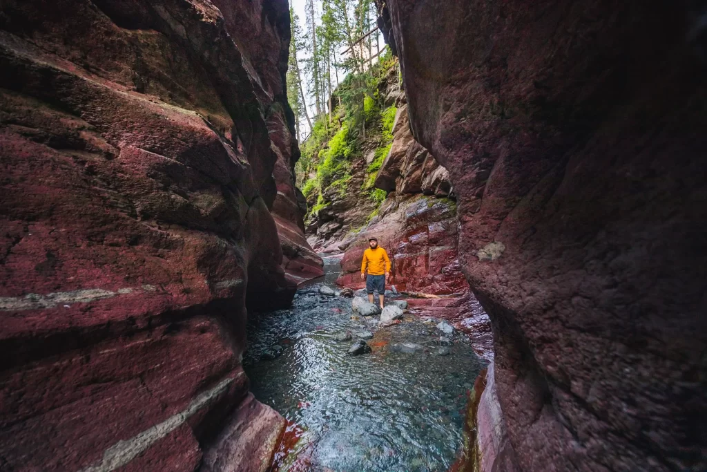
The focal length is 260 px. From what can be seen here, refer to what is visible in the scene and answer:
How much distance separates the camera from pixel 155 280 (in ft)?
8.64

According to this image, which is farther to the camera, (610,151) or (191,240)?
(191,240)

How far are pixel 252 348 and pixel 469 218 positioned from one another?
4666 mm

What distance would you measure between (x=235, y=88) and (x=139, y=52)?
5.41 ft

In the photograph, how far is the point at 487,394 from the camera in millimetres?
2846

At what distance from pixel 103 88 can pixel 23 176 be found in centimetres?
133

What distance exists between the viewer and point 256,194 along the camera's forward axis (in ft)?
19.7

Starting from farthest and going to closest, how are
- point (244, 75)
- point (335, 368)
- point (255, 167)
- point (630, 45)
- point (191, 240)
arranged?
point (255, 167), point (244, 75), point (335, 368), point (191, 240), point (630, 45)

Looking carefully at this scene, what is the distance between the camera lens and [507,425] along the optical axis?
2080 millimetres

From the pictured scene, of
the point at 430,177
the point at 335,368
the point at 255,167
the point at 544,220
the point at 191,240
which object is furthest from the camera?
the point at 430,177

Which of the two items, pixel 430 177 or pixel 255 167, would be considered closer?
pixel 255 167

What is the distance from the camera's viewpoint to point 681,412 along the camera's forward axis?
104 centimetres

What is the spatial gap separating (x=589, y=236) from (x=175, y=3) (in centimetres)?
589

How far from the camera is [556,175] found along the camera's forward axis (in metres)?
1.74

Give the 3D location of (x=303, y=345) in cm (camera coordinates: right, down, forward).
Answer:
(-98, 213, 516)

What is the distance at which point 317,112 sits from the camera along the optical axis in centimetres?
3381

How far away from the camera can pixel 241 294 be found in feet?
12.6

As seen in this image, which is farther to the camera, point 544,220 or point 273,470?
point 273,470

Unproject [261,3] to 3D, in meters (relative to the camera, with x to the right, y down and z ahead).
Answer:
(-2.95, -7.42, 8.46)

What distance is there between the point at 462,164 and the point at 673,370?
1.91m

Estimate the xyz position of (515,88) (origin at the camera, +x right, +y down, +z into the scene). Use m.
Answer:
(1.21, -1.10, 1.97)

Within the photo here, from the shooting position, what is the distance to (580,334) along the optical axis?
1.46 metres

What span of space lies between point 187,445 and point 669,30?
3875 mm
